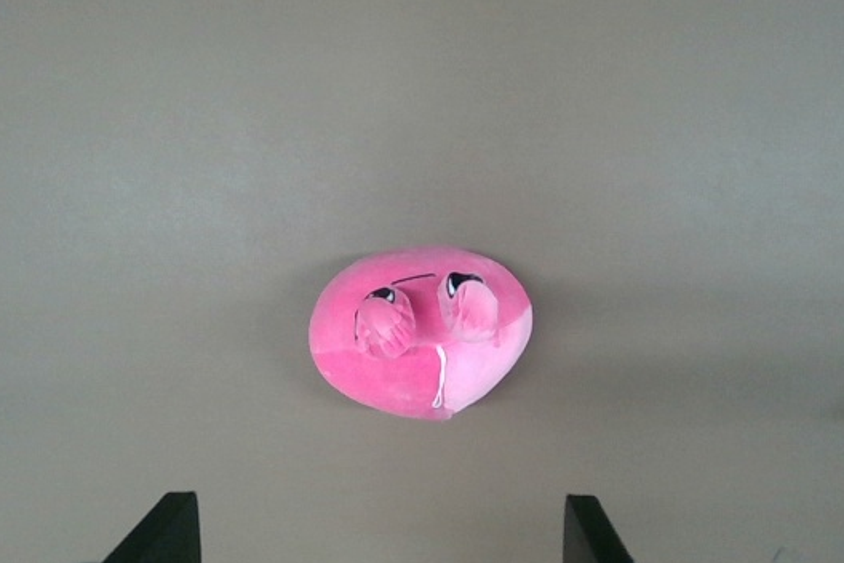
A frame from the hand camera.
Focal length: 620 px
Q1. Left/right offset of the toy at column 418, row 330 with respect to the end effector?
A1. 0.8 cm right

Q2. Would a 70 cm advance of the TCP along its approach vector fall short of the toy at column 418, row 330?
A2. nope

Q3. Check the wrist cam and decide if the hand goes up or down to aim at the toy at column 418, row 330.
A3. up

